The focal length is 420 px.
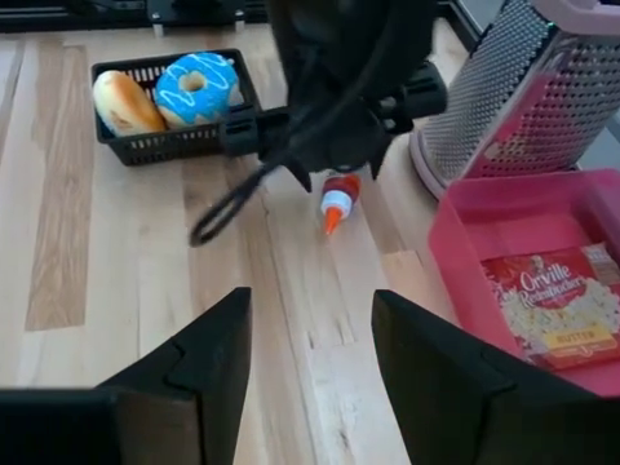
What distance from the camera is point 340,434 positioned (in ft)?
1.027

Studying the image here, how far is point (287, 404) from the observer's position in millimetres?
318

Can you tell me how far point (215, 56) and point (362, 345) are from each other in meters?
0.310

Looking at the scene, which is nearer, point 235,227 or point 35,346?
point 35,346

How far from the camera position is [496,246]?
424 mm

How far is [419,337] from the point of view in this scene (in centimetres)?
7.8

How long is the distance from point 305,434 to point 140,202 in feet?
0.843

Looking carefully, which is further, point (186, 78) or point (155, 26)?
point (155, 26)

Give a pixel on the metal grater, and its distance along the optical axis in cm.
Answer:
(544, 89), 32.8 cm

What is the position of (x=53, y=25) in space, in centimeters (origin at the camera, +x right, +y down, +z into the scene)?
(-33.3, -27.0, 51.4)

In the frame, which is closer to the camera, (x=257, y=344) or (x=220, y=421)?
(x=220, y=421)

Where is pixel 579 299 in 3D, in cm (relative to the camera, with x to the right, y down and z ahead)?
(23.7, 5.9, 38.9)

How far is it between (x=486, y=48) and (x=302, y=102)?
0.560 feet

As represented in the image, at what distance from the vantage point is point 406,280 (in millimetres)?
392

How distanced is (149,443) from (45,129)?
0.488 metres

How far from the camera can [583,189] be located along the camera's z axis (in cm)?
43.3

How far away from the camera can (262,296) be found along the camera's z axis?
36.3 cm

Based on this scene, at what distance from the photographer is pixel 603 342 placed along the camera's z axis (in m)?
0.369
